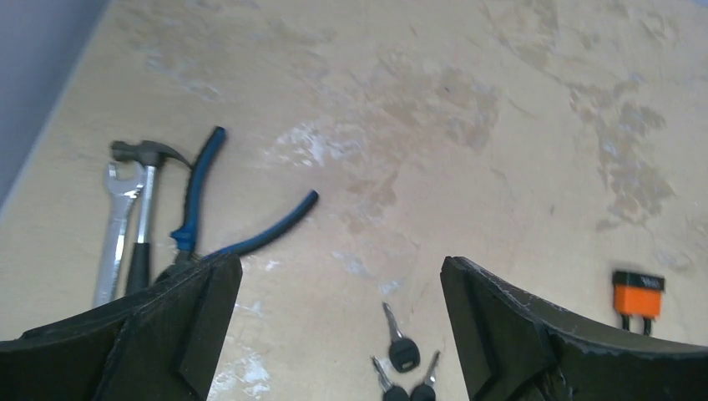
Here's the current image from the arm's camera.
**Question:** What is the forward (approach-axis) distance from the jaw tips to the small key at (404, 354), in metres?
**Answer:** 0.032

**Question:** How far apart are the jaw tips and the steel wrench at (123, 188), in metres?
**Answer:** 0.249

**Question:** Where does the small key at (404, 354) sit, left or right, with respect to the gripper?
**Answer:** right

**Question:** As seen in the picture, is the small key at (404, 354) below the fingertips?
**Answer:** yes

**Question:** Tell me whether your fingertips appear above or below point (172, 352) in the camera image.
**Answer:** above

